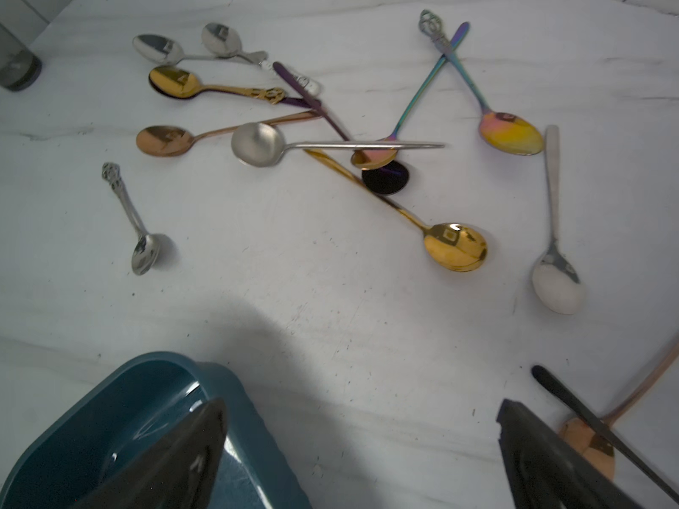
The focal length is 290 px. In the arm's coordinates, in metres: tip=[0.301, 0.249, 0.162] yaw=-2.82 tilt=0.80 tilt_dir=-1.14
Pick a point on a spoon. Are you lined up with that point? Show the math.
Spoon: pixel (506, 131)
Going straight down, the gripper lands at: (382, 383)
Gap right in the image ≈ 0.117 m
Gap up in the image ≈ 0.201 m
Image right, in the arm's axes = (cos(yaw), sin(yaw)) = (cos(-2.82), sin(-2.82)) = (-0.949, -0.316)
Image up, in the arm's axes = (-sin(yaw), cos(yaw)) = (0.316, -0.949)
Move = gap right * image right + gap up * image up = 0.117 * (-0.949, -0.316) + 0.201 * (0.316, -0.949) = (-0.048, -0.228) m
Goal = tip + move = (0.301, 0.249) + (-0.048, -0.228) = (0.253, 0.021) m
Length of the move = sqrt((-0.048)^2 + (-0.228)^2) = 0.233 m
Lined up (within 0.02 m)? 0.233 >= 0.02, so no
